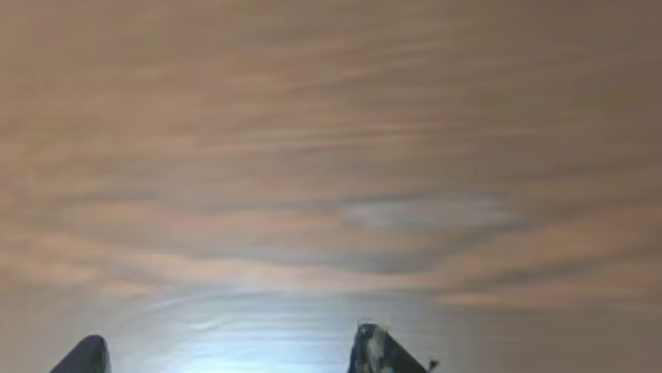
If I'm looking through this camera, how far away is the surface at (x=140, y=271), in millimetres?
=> 339 millimetres
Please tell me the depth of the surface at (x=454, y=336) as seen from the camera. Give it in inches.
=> 12.7 inches
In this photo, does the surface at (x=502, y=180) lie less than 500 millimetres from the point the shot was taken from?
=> yes
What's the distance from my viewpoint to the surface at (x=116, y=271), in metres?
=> 0.341 metres
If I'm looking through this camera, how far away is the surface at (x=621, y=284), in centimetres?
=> 31.4 centimetres
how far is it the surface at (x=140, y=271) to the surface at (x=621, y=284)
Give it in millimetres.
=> 241 millimetres
